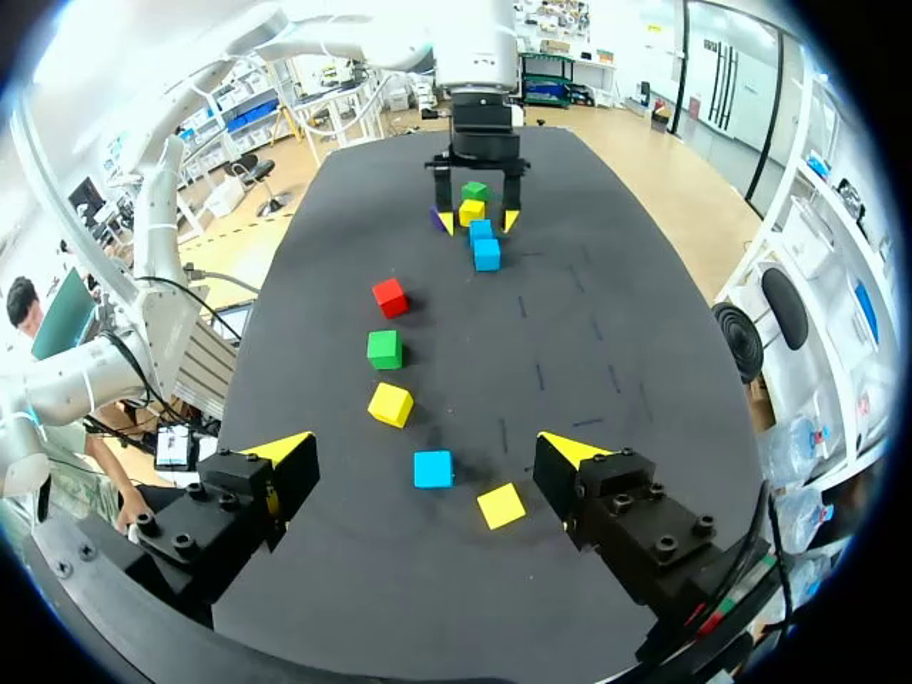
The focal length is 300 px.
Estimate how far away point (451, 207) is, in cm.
36.9
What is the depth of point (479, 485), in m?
0.24
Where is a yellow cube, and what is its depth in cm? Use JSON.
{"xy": [391, 405], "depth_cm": 26.5}
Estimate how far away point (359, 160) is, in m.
0.63
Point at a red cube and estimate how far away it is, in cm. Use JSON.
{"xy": [388, 292], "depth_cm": 33.9}
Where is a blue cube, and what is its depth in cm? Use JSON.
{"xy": [432, 463], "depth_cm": 23.1}
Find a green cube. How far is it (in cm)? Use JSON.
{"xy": [385, 342], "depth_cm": 30.3}
